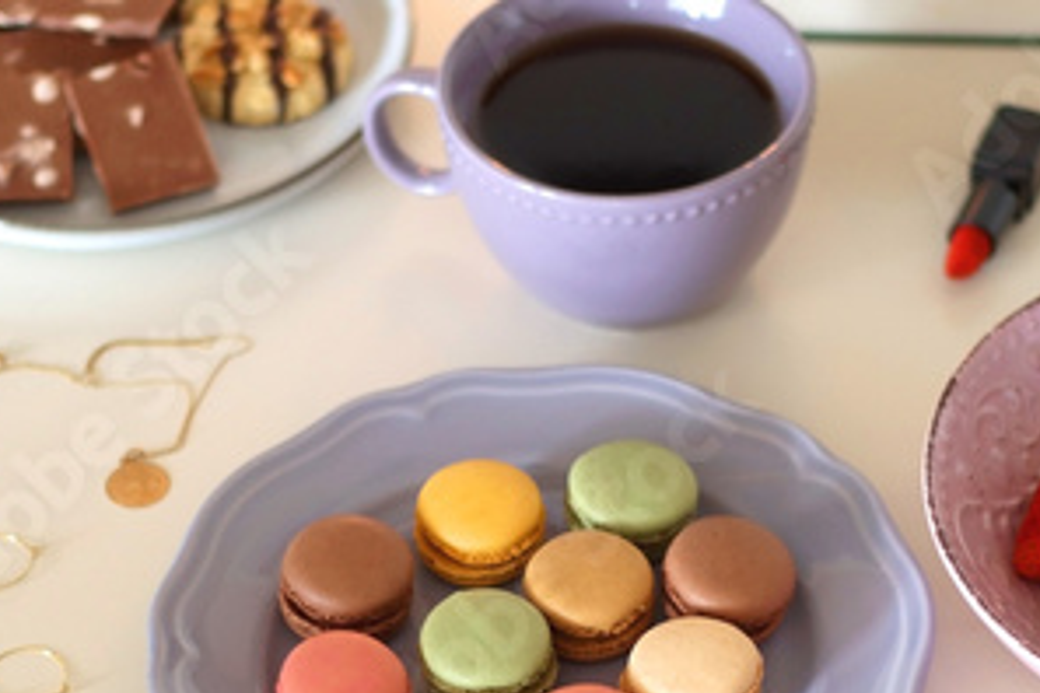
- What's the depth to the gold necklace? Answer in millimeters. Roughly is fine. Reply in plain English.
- 1036 millimetres or so.
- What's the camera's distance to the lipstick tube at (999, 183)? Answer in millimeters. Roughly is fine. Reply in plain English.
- Depth: 1082 millimetres.
